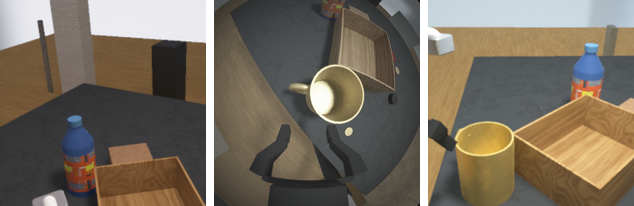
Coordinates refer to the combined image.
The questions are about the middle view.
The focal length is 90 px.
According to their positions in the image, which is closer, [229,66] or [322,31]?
[322,31]

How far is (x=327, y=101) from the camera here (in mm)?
236

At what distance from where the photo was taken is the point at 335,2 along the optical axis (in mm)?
161

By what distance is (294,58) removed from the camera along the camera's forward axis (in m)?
0.23

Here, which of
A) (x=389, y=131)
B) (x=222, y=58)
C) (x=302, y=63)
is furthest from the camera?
(x=222, y=58)

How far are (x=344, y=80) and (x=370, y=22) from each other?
0.25m

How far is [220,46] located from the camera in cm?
76.0

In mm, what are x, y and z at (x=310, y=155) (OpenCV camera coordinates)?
(-68, 662, 1052)

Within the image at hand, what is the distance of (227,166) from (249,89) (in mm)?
1482

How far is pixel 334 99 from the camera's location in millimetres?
239

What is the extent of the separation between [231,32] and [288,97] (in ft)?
6.66

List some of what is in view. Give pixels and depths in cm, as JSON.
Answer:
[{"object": "bin", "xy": [363, 51], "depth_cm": 26.3}, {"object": "coin", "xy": [348, 131], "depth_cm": 25.0}, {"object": "cylinder", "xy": [392, 98], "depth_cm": 26.5}, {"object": "mug", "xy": [333, 94], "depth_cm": 23.9}]

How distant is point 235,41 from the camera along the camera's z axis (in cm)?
83.6

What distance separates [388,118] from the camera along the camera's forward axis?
287mm

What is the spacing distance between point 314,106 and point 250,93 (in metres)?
1.13

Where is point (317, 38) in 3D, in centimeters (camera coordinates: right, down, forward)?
(0.6, -19.5, 23.7)

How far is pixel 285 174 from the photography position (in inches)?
38.89

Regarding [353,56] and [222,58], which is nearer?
[353,56]
